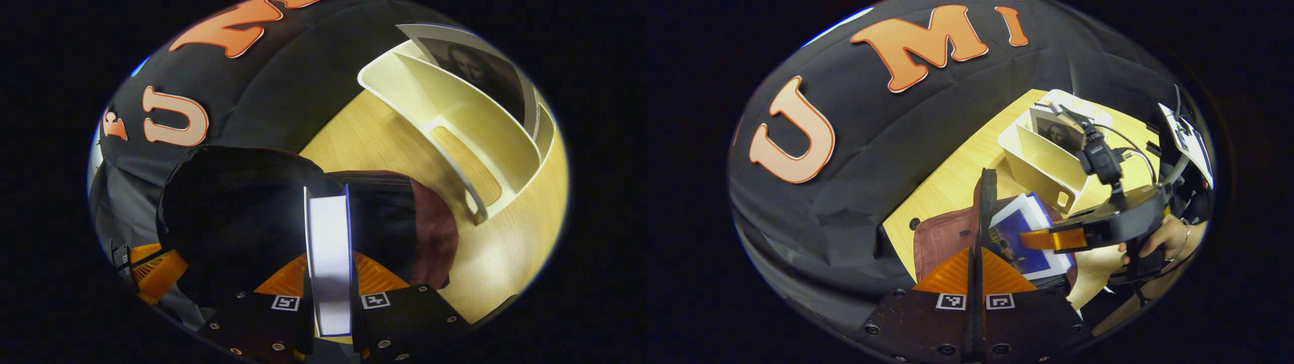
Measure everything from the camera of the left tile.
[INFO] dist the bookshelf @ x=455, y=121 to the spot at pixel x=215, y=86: 21.2in.
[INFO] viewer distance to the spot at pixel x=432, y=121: 9.1in.
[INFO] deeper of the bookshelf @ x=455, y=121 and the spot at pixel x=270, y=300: The bookshelf @ x=455, y=121.
